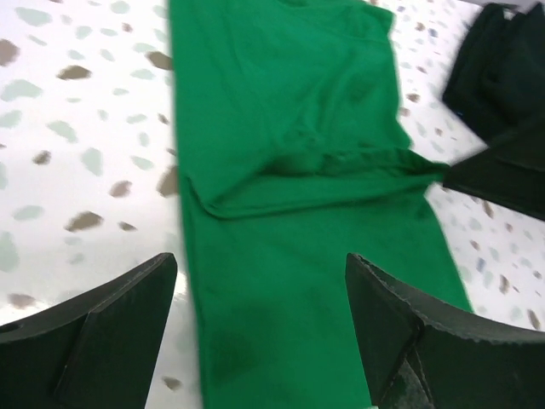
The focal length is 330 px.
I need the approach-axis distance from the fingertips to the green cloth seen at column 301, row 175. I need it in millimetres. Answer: 107
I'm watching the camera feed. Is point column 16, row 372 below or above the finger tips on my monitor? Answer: below
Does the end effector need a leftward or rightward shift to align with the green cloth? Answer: right
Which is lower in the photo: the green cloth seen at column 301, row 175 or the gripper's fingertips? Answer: the gripper's fingertips
